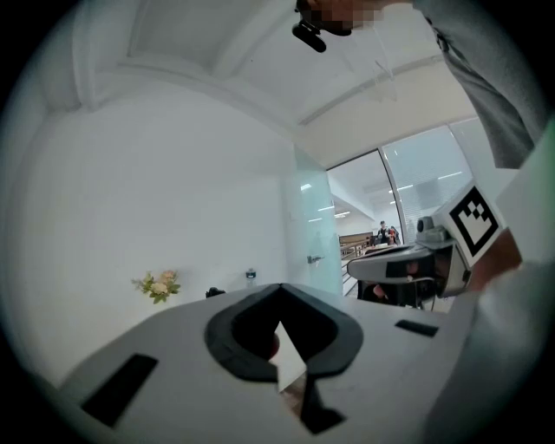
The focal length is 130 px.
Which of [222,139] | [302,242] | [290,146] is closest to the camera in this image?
[222,139]

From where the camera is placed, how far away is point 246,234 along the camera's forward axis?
3.038 feet

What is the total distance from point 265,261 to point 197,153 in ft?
3.10

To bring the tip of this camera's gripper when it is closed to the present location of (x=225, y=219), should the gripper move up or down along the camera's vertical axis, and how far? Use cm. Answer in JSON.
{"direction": "up", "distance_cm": 5.9}

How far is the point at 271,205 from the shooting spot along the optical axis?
1.14 meters

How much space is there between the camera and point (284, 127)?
1867 millimetres

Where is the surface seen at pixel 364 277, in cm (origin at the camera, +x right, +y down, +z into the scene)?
(10.6, 6.9, 13.6)

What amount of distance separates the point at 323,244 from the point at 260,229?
849 millimetres

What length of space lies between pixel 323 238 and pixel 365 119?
5.944 feet

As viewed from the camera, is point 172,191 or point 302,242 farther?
point 302,242

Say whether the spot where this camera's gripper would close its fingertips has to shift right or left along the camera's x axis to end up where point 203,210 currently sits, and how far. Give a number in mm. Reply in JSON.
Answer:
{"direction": "left", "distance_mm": 476}

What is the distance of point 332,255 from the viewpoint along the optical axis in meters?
1.56

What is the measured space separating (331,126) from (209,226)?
2.23 metres

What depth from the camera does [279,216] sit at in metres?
1.18

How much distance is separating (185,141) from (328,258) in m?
1.76

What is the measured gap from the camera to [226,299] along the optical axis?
77mm

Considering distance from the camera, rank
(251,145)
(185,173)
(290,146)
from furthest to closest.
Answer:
(290,146), (251,145), (185,173)

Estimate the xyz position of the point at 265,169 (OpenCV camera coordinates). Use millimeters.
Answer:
(-117, -483, 1179)

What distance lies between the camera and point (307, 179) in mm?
1545

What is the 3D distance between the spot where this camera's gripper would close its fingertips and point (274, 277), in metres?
0.99

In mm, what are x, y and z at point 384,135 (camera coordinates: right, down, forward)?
(1359, -1088, 1211)

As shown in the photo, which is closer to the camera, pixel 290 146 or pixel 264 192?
pixel 264 192

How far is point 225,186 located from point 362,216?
4.47 meters

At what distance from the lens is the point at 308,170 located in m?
1.61

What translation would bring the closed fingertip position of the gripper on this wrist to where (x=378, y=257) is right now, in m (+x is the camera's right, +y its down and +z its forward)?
(0.114, -0.009, 0.022)

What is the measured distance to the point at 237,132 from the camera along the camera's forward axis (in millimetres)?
1030

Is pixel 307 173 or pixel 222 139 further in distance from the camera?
pixel 307 173
